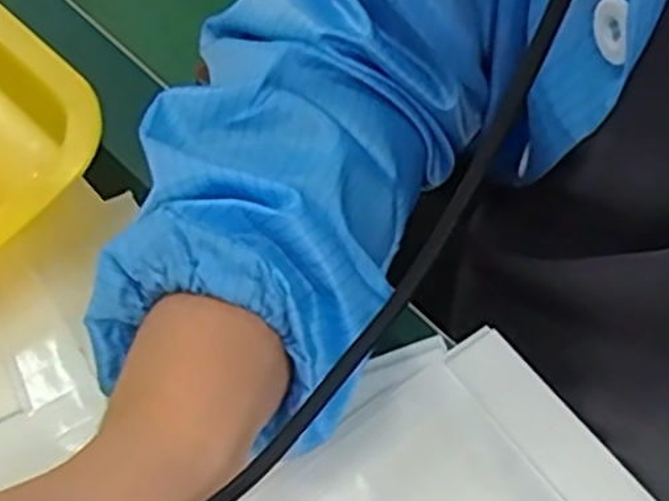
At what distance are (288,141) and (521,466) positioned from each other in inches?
6.36

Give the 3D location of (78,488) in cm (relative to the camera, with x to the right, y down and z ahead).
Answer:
(-7.0, 6.6, 22.9)

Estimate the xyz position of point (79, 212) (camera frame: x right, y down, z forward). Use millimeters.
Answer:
(-116, -15, 399)

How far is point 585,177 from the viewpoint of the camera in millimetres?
315

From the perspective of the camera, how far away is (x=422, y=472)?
33.8cm

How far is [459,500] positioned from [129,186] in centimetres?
21.0

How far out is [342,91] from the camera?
1.167 ft

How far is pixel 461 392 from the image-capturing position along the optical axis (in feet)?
1.17

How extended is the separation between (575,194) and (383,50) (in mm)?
95

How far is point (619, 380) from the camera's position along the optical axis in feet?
1.10

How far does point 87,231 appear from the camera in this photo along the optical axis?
0.40m

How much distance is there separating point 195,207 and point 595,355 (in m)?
0.17

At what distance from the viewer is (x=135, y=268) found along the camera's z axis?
30.0 centimetres

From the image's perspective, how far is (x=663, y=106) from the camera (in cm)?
25.9

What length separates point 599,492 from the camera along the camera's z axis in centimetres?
33.7

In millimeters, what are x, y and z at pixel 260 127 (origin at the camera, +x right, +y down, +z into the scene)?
(-28, -45, 336)

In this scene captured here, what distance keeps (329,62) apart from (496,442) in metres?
0.17

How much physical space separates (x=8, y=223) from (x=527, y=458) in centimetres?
22.8
